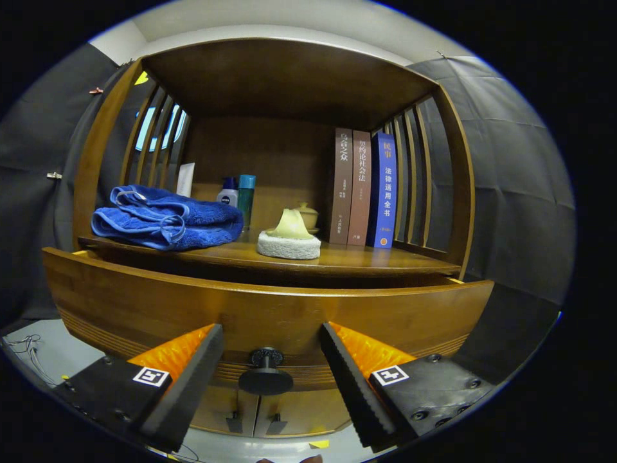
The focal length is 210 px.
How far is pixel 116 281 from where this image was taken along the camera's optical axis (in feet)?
0.355

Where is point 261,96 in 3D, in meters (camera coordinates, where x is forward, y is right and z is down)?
(0.386, -0.092, -0.365)

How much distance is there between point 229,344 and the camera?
126mm

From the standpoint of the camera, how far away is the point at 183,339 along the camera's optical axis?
0.307ft

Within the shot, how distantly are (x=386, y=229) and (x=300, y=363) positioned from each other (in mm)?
326

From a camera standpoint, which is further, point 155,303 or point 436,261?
point 436,261

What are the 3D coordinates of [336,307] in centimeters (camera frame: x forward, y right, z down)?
(13.9, 2.1, 6.1)

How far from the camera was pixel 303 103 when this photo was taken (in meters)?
0.425

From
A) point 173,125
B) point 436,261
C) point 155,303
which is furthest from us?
point 173,125

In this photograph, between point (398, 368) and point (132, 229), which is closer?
point (398, 368)

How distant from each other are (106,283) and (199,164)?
47.0cm

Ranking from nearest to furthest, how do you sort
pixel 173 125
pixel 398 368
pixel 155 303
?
pixel 398 368 → pixel 155 303 → pixel 173 125

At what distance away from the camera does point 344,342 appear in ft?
0.361

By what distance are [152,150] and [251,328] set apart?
439 millimetres

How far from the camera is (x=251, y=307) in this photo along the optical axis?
129 millimetres

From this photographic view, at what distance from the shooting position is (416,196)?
15.28 inches

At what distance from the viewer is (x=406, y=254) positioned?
32.5 cm

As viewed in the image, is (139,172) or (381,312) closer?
(381,312)

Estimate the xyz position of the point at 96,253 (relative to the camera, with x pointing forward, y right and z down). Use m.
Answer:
(0.157, -0.255, 0.028)

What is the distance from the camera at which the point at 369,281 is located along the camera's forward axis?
0.214 metres

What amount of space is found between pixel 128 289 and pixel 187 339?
7.0 cm

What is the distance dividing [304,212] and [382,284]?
0.876 feet

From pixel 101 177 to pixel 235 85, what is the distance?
85.5cm
